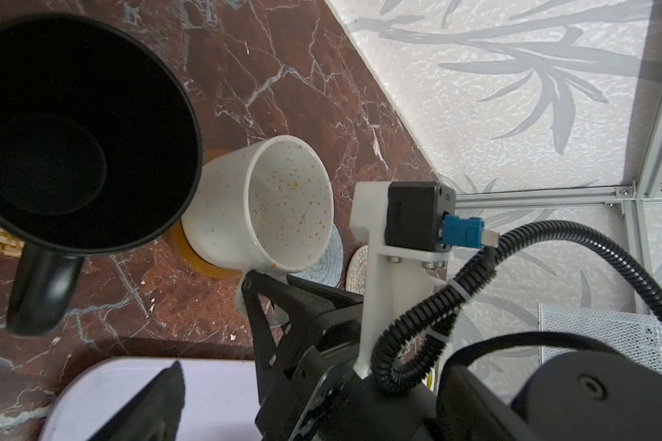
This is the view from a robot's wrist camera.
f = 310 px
Operator: Along the hand's own axes, what displacement gets it to the black mug at (63,130) (cm)?
Robot: left: 15 centimetres / up: 4 centimetres / forward: 13 centimetres
Operator: Give the distance from the end effector fingertips to the glossy amber-brown coaster at (190,261). [cm]
Robot: 19 centimetres
Operator: how far to strafe and how far to raise or lower to aim at the flat pale lavender tray at (217,392)
[cm]
Robot: left: 8 centimetres / down: 18 centimetres
